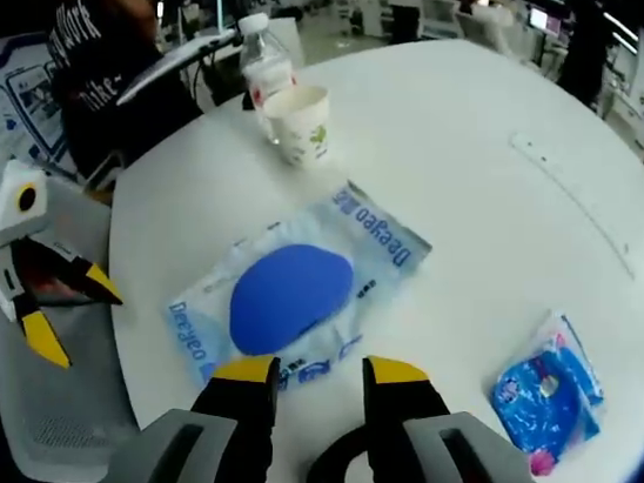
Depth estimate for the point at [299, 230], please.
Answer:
I'd estimate 23.2 centimeters.
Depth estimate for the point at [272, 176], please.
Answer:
I'd estimate 28.4 centimeters.
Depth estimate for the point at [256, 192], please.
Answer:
I'd estimate 27.5 centimeters.
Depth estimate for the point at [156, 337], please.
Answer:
I'd estimate 19.6 centimeters.
